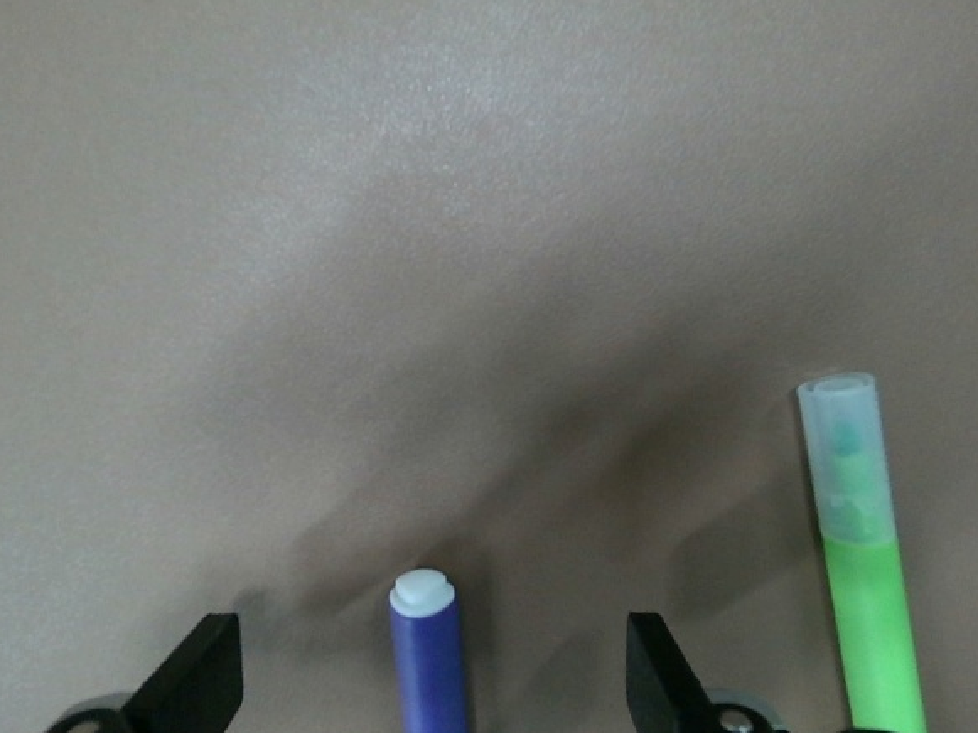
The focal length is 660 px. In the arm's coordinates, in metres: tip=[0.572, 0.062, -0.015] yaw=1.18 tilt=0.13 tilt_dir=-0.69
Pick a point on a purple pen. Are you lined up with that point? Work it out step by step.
Purple pen: at (432, 695)
Going straight down, the gripper lands at: (434, 628)
Gap right in the image: about 0.001 m
Gap up in the image: about -0.009 m
Image right, in the arm's axes = (cos(yaw), sin(yaw)) = (cos(1.18), sin(1.18)) = (0.381, 0.925)
Image up, in the arm's axes = (-sin(yaw), cos(yaw)) = (-0.925, 0.381)
Move = gap right * image right + gap up * image up = 0.001 * (0.381, 0.925) + (-0.009) * (-0.925, 0.381) = (0.009, -0.003) m
Goal = tip + move = (0.572, 0.062) + (0.009, -0.003) = (0.581, 0.059) m
Distance to move = sqrt(0.009^2 + (-0.003)^2) = 0.009 m
Lined up (within 0.02 m)? 0.009 < 0.02, so yes
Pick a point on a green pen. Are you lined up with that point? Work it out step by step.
Green pen: at (867, 595)
Going straight down, the gripper lands at: (434, 628)
Gap right in the image: about 0.100 m
Gap up in the image: about 0.015 m
Image right, in the arm's axes = (cos(yaw), sin(yaw)) = (cos(1.18), sin(1.18)) = (0.381, 0.925)
Image up, in the arm's axes = (-sin(yaw), cos(yaw)) = (-0.925, 0.381)
Move = gap right * image right + gap up * image up = 0.100 * (0.381, 0.925) + 0.015 * (-0.925, 0.381) = (0.024, 0.098) m
Goal = tip + move = (0.572, 0.062) + (0.024, 0.098) = (0.596, 0.160) m
Distance to move = sqrt(0.024^2 + 0.098^2) = 0.101 m
Lined up (within 0.02 m)? 0.101 >= 0.02, so no
